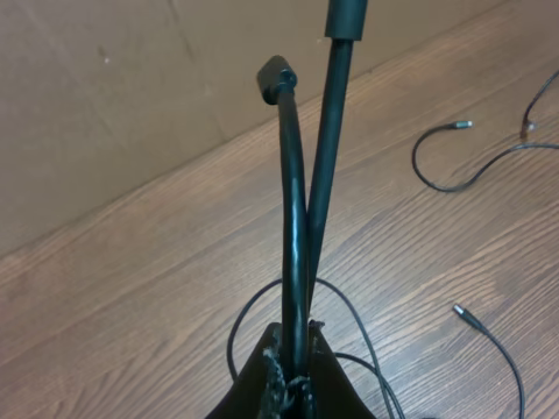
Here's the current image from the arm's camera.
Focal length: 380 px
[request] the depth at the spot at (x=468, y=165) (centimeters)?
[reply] 58.0
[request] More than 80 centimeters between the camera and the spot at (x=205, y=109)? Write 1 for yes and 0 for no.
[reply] 0
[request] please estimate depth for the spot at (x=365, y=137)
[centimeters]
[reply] 63.1
